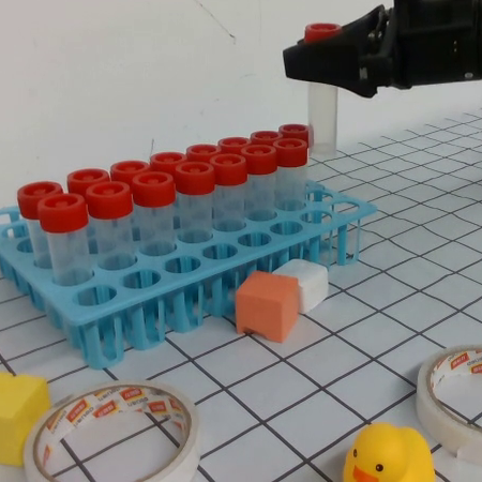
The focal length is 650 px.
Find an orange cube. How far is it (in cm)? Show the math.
Location: (268, 300)
Edges: (236, 300), (298, 311)
Size in the image = √((298 − 236)² + (311 − 300)²) = 63 px
Physical size ≈ 4.9 cm
Depth = focal length × physical size / size in the image = 650 × 4.9 / 63 = 50.6 cm
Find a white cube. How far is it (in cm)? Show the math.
Location: (313, 275)
Edges: (293, 259), (321, 301)
Size in the image = √((321 − 293)² + (301 − 259)²) = 50 px
Physical size ≈ 4.1 cm
Depth = focal length × physical size / size in the image = 650 × 4.1 / 50 = 53.3 cm
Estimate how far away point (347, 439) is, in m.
0.388
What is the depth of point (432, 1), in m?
0.441
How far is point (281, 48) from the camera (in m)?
0.775
